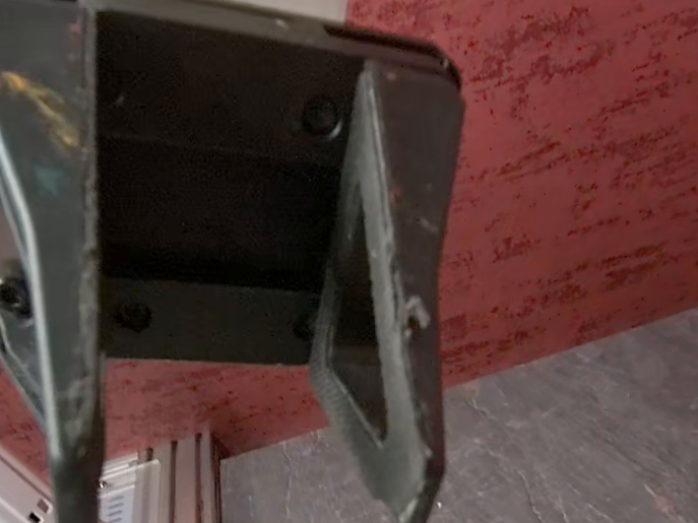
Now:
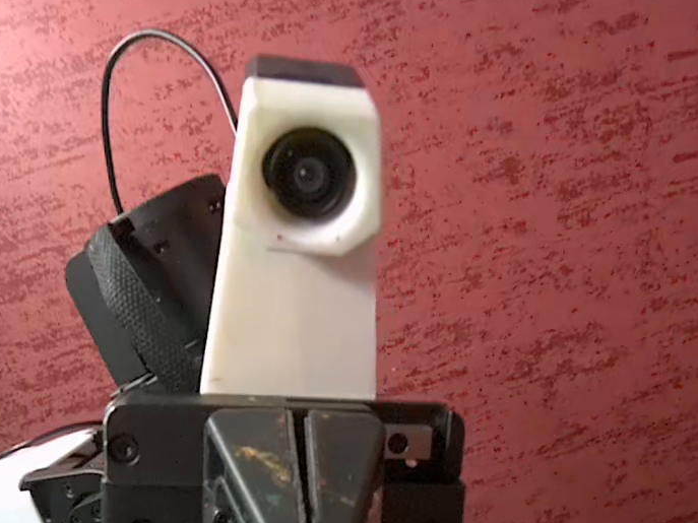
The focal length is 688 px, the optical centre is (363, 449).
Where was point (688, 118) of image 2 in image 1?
out of view
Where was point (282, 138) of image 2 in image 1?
moved
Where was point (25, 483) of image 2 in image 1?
moved
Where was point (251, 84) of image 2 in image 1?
moved
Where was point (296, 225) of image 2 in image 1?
out of view
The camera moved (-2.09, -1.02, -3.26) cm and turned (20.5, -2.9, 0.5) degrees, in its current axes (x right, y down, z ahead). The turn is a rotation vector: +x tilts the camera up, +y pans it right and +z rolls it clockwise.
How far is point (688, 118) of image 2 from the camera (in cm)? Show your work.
Same point in image 1: out of view, so can't triangulate
Depth by eye ≈ 67.8 cm
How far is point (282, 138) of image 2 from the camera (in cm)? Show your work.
Same point in image 1: it moved, so can't triangulate
Depth by eye ≈ 15.4 cm
